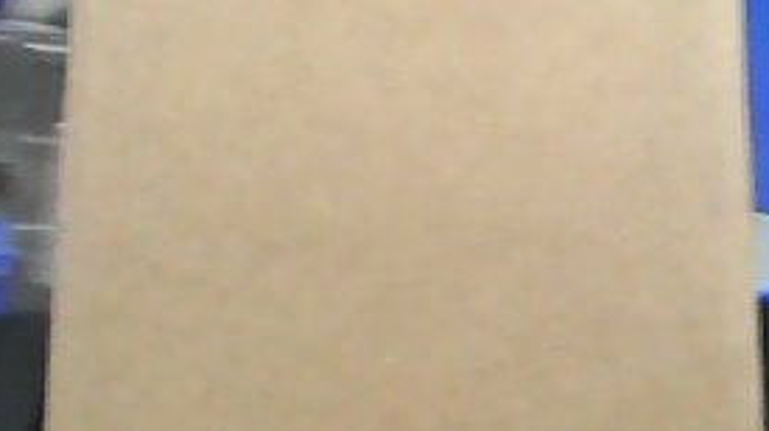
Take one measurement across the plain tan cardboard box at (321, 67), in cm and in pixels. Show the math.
Real size ≈ 4.2 cm
Edge pixels: (71, 67), (742, 67)
Size in the image = 742 - 71 = 671 px
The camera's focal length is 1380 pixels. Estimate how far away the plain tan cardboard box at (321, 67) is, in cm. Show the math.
Depth = focal length * real size / size in the image = 1380 * 4.2 / 671 = 8.6 cm
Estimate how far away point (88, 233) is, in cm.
8.5
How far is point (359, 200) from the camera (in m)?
0.086
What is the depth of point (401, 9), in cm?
8.6
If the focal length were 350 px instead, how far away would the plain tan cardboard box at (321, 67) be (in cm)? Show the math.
Depth = focal length * real size / size in the image = 350 * 4.2 / 671 = 2.2 cm
